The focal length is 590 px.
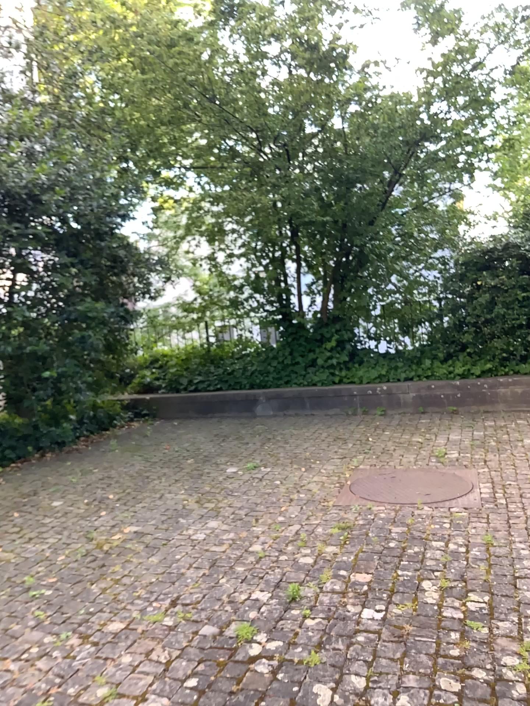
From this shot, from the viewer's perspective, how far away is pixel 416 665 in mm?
2082

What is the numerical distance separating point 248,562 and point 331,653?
0.92 metres

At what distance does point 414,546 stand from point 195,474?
7.32ft

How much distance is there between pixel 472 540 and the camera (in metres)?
3.08

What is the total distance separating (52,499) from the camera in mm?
4340

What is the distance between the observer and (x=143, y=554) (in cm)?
323

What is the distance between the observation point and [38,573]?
9.98 ft

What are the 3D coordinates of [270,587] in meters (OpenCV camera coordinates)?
(0.03, 1.12, 2.74)

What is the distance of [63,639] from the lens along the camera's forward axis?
239cm

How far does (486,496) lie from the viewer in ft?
12.2

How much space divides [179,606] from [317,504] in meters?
1.47

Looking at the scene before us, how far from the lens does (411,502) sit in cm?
376

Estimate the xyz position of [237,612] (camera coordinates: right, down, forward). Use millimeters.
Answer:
(-113, 1140, 2531)

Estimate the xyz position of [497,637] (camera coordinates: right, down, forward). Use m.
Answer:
(0.88, 1.10, 2.23)

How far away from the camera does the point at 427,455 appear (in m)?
4.88
